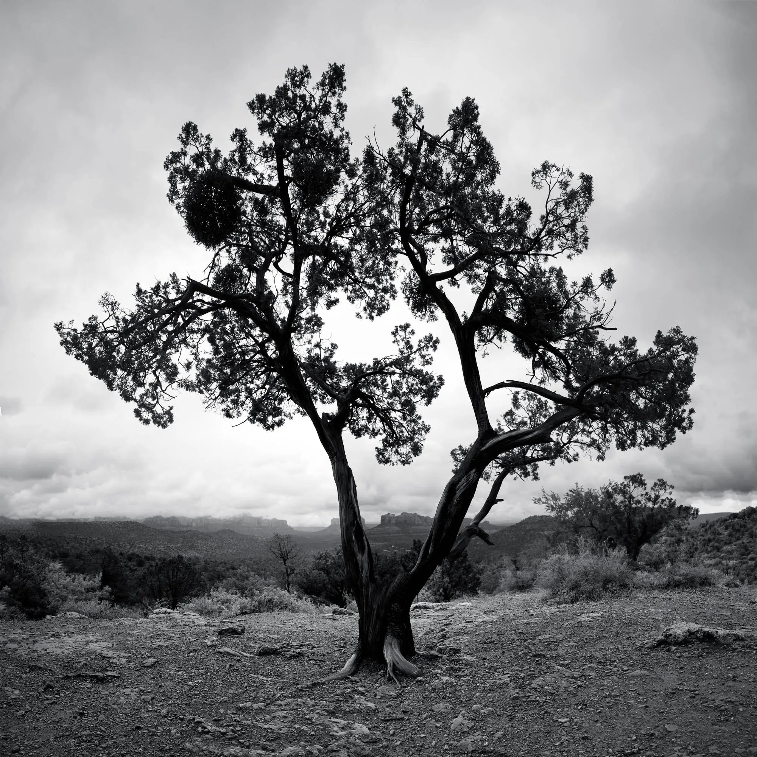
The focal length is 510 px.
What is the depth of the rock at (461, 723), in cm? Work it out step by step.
Edges: (450, 730), (467, 716)
True size ≈ 24.3 cm
Size in pixels = sqrt((467 - 450)^2 + (730 - 716)^2) = 22 px
Distance from the camera = focal length * true size / size in pixels = 510 * 24.3 / 22 = 563.3 cm
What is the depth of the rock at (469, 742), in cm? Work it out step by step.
Edges: (456, 746), (483, 738)
True size ≈ 28.3 cm
Size in pixels = sqrt((483 - 456)^2 + (746 - 738)^2) = 28 px
Distance from the camera = focal length * true size / size in pixels = 510 * 28.3 / 28 = 515.5 cm
